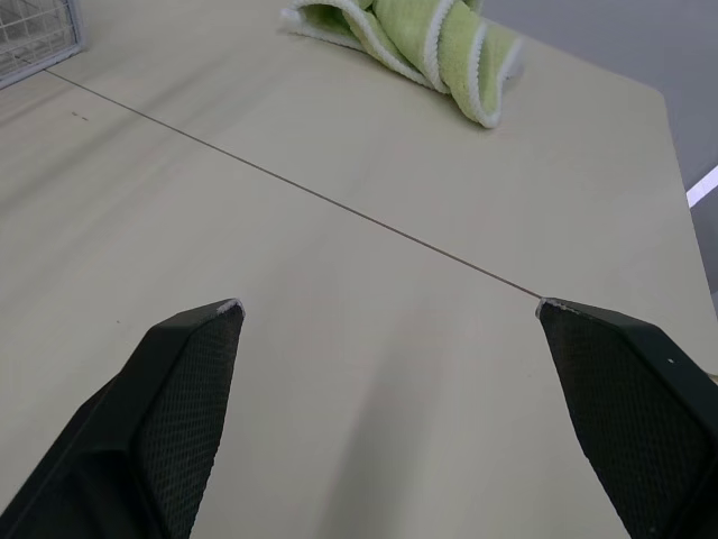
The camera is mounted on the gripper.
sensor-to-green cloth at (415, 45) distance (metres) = 0.374
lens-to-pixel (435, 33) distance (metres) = 0.363
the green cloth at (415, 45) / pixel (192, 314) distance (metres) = 0.365
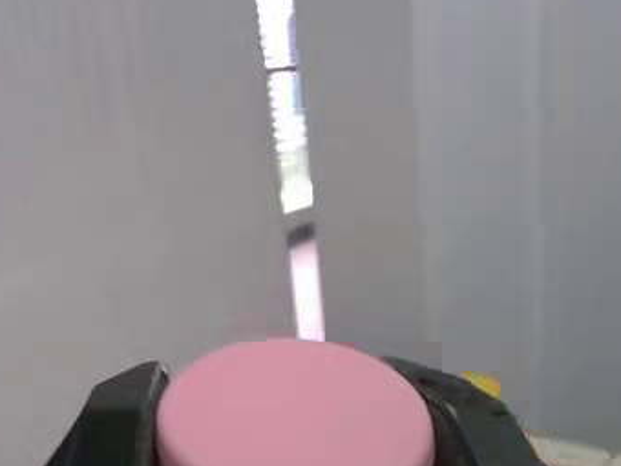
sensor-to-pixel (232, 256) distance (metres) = 0.885
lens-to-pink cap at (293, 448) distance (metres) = 0.072
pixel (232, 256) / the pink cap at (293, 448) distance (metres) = 0.818
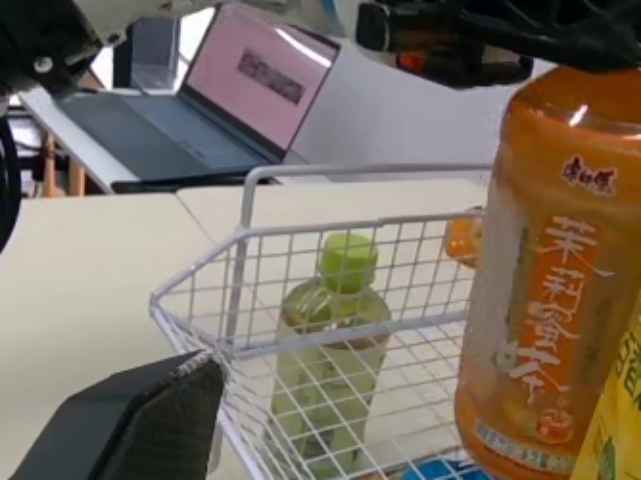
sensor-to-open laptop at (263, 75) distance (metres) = 1.177
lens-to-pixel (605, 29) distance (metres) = 0.178
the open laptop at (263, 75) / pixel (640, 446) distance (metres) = 1.081
